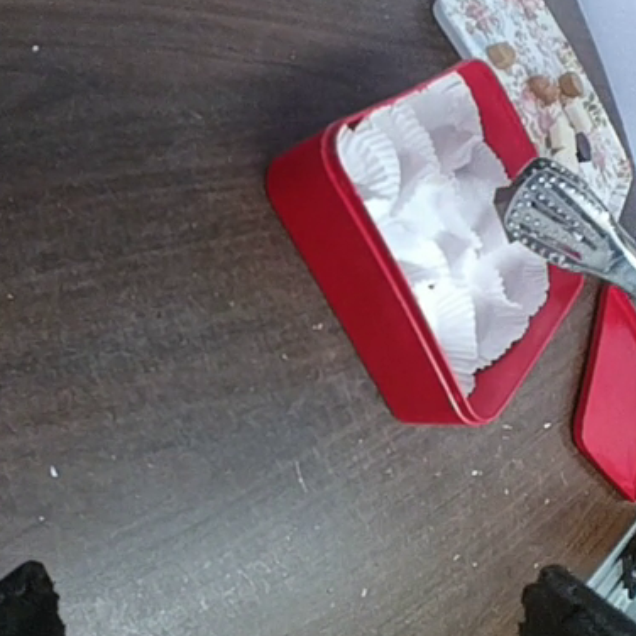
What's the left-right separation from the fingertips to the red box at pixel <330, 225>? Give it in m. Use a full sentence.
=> Centering the tool tip on the red box at pixel <330, 225> calls for a sideways translation of 0.019 meters right.
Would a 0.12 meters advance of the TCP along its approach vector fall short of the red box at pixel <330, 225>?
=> Yep.
